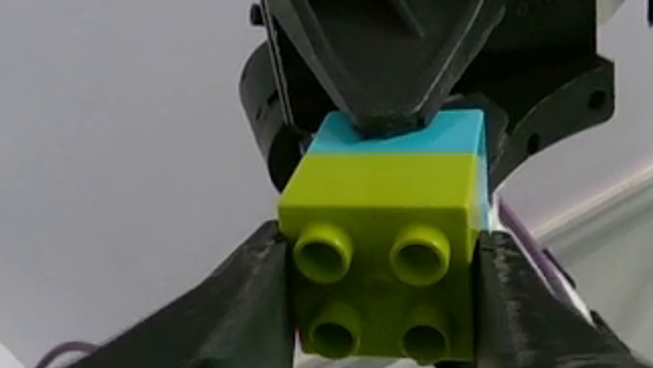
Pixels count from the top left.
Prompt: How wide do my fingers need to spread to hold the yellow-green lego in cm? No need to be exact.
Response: Around 3 cm

